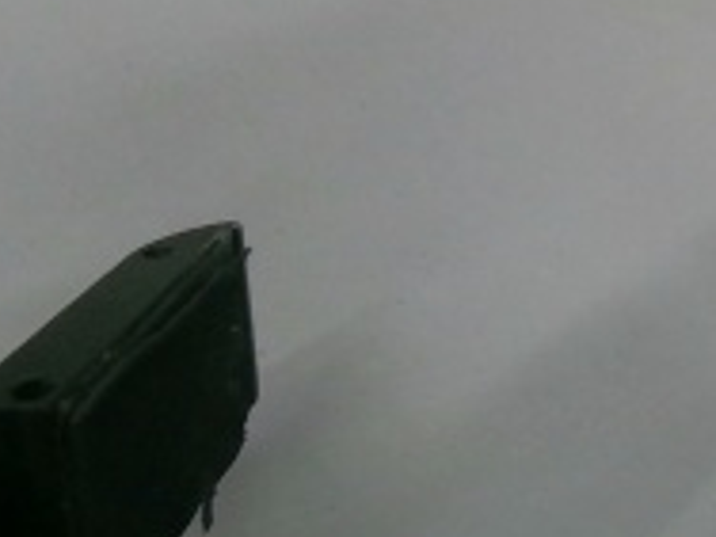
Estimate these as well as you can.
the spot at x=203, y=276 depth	3.3 inches
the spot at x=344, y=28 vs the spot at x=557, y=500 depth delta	1.5 inches
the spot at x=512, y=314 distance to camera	5.0 inches
